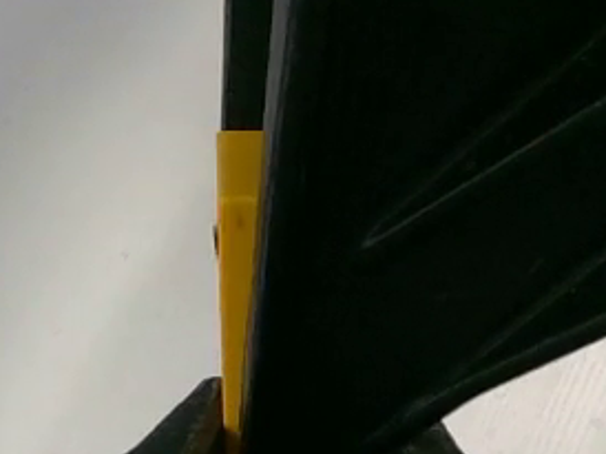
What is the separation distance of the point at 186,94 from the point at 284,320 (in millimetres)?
442

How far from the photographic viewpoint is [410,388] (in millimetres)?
99

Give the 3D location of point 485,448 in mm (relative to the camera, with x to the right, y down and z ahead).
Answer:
(85, 103, 392)

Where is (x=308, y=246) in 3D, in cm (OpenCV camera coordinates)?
(0.1, 0.2, 9.1)

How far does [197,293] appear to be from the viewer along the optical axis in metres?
0.462

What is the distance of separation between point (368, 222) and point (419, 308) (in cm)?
1.2

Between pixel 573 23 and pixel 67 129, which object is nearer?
pixel 573 23

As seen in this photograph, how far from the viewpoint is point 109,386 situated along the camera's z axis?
447 mm

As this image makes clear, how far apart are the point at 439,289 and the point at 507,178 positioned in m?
0.014

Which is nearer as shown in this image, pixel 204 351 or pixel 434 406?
pixel 434 406

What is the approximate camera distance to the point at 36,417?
1.467 feet

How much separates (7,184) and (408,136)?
0.474 m

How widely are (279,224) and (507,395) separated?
33.7 cm

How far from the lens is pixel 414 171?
0.088m

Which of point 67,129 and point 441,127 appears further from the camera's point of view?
point 67,129

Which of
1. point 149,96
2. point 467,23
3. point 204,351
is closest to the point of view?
point 467,23

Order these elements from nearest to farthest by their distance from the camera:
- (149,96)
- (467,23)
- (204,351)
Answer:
(467,23)
(204,351)
(149,96)

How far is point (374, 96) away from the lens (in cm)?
8.4

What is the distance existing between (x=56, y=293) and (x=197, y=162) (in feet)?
0.353

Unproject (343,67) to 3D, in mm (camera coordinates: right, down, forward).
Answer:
(4, -15, 83)

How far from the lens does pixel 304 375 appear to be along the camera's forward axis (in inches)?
3.90

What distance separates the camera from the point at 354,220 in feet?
0.294

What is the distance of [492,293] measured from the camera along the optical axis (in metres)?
0.094
